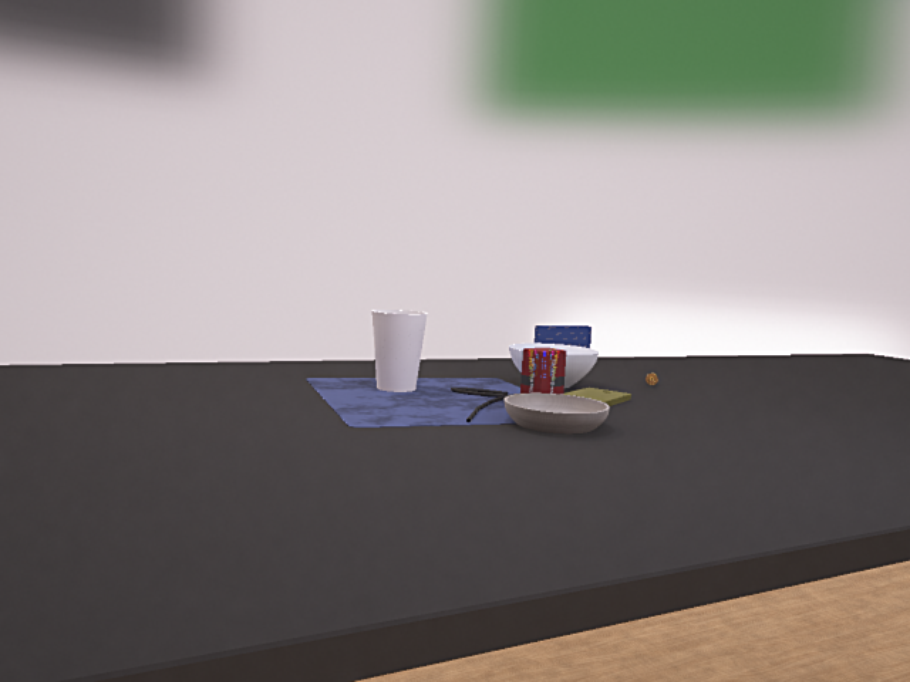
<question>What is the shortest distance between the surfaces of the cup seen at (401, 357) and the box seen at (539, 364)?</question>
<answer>About 0.154 m.</answer>
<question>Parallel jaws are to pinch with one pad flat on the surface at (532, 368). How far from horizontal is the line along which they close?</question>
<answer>About 0 deg.</answer>
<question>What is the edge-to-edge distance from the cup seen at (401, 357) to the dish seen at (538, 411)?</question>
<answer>About 0.180 m.</answer>
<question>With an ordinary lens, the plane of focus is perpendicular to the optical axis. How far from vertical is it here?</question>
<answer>About 6 deg.</answer>
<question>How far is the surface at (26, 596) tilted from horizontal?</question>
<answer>About 0 deg.</answer>
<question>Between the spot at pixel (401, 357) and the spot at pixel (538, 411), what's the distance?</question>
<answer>About 0.266 m.</answer>
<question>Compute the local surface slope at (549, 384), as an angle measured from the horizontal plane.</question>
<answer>About 90 deg.</answer>
